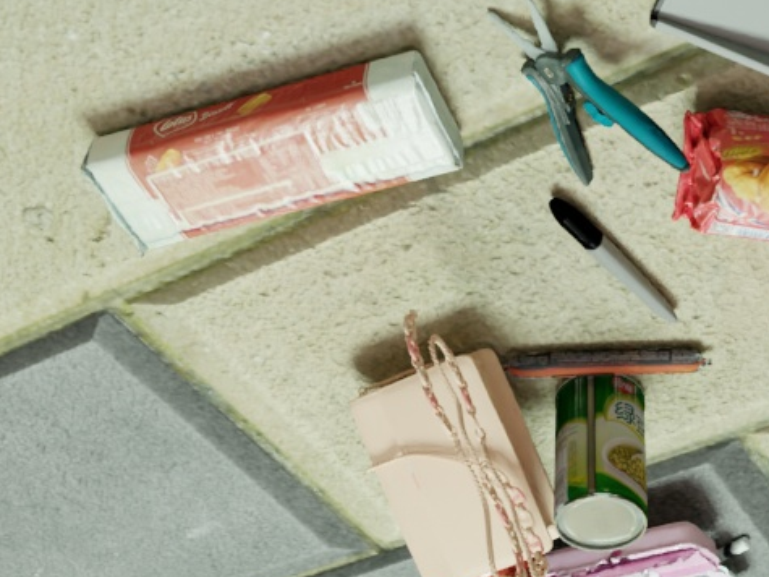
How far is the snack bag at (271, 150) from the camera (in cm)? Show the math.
Opposite edges: (107, 198), (448, 106)
Actual span across the view ~ 21.6 cm
Span in pixels = sqrt((448 - 107)**2 + (198 - 106)**2) = 353 px
Focal length ~ 1490 px
Depth = focal length * actual span / span in pixels = 1490 * 21.6 / 353 = 91.2 cm
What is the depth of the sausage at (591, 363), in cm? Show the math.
Opposite edges: (501, 364), (706, 356)
Actual span across the view ~ 14.8 cm
Span in pixels = sqrt((706 - 501)**2 + (364 - 356)**2) = 205 px
Depth = focal length * actual span / span in pixels = 1490 * 14.8 / 205 = 107.6 cm
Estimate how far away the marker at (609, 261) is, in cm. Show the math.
Opposite edges: (552, 197), (676, 321)
Actual span across the view ~ 11.7 cm
Span in pixels = sqrt((676 - 552)**2 + (321 - 197)**2) = 175 px
Depth = focal length * actual span / span in pixels = 1490 * 11.7 / 175 = 99.6 cm
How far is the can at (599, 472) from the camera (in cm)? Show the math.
Opposite edges: (600, 374), (599, 549)
Actual span across the view ~ 12.7 cm
Span in pixels = sqrt((600 - 599)**2 + (549 - 374)**2) = 175 px
Depth = focal length * actual span / span in pixels = 1490 * 12.7 / 175 = 108.1 cm
